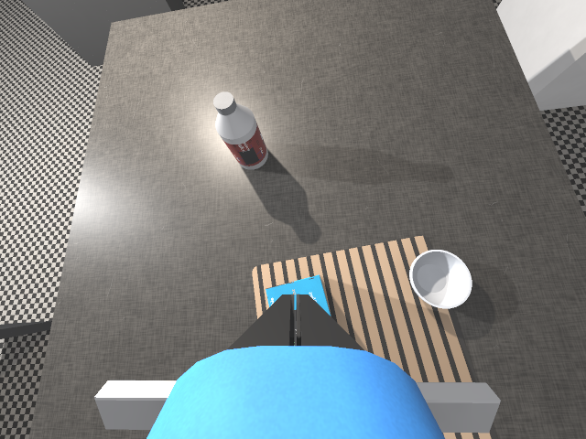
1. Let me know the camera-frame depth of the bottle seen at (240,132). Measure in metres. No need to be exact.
0.35
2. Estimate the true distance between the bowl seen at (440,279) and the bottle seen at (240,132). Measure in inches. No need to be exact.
16
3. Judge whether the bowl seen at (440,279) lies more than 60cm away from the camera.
No
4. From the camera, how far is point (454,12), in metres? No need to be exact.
0.50
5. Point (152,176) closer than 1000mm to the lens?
Yes
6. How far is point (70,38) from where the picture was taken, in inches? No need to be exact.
53
